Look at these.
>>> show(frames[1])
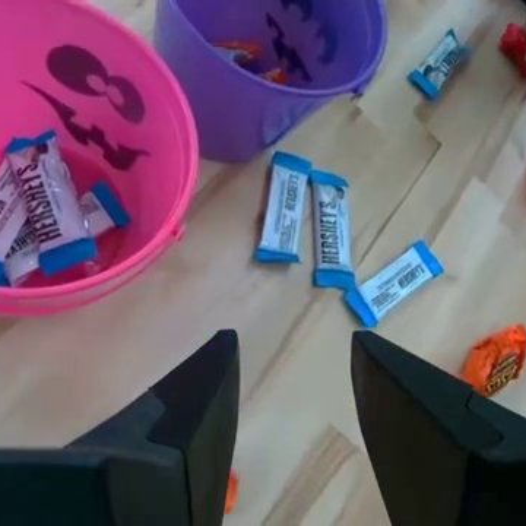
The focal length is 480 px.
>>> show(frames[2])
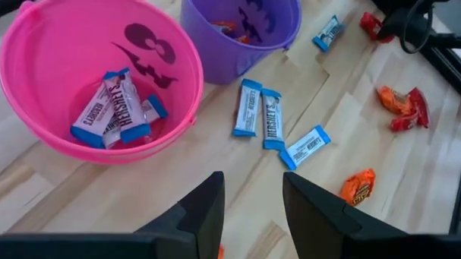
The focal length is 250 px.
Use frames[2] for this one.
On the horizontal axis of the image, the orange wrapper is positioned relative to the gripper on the right.
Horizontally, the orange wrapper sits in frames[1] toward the right.
